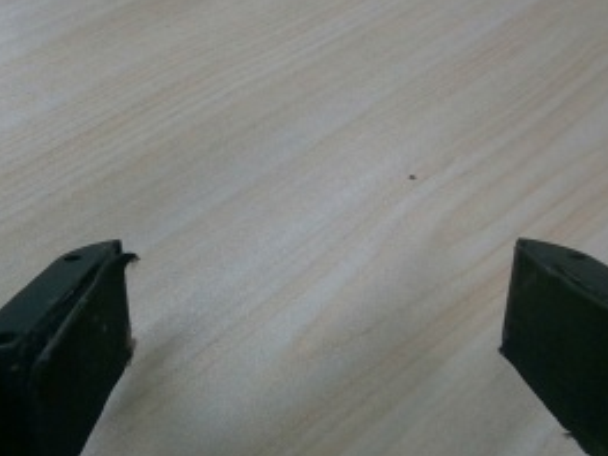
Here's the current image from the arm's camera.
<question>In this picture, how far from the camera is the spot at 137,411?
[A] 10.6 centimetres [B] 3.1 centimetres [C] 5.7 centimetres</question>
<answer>A</answer>
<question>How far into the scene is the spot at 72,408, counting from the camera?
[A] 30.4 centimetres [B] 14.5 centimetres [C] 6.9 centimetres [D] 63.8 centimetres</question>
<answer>C</answer>
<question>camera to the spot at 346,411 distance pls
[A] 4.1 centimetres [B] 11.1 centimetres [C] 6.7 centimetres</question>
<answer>B</answer>
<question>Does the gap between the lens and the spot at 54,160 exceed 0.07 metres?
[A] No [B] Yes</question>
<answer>B</answer>
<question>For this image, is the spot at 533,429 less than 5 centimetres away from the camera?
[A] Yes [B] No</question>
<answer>B</answer>
